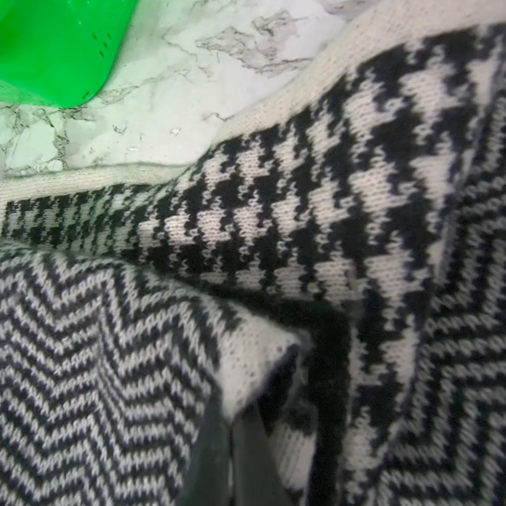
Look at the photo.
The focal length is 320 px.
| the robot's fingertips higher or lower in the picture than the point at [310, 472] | higher |
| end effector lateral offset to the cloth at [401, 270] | right 54mm |
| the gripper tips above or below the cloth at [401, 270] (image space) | below |
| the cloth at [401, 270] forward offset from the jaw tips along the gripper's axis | 19mm |
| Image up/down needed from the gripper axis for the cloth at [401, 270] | up |
